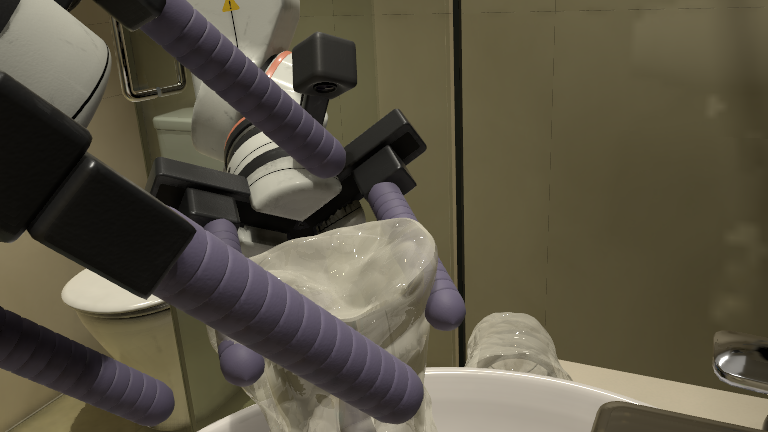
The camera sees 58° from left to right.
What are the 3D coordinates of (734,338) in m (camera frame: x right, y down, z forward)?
(0.117, 0.041, 0.231)

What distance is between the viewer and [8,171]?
0.11m

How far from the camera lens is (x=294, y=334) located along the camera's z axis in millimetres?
156

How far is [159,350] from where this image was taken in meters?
1.77

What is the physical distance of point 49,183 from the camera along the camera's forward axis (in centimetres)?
11.3

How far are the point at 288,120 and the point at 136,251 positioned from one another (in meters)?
0.14

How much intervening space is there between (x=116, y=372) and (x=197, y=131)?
23.4 cm

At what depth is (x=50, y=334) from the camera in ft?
0.75

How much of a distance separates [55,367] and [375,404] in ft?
0.38

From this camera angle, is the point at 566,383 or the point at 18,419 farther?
the point at 18,419

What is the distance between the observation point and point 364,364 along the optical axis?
172mm

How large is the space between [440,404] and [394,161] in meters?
0.26

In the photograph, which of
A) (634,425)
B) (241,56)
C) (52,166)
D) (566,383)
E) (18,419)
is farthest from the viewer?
(18,419)

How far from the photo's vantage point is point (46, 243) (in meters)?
0.11

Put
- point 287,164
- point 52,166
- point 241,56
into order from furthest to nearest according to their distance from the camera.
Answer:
1. point 287,164
2. point 241,56
3. point 52,166

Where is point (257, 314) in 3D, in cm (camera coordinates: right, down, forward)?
(-2.7, 2.1, 14.9)

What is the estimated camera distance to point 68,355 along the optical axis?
0.752 feet

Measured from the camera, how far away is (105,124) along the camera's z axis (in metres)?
2.16

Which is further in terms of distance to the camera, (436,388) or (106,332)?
(106,332)

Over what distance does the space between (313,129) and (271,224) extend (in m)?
0.12

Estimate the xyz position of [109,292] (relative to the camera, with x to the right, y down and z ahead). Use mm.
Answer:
(-679, 189, 1715)

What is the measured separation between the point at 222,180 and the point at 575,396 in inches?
12.39

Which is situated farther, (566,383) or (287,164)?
(566,383)
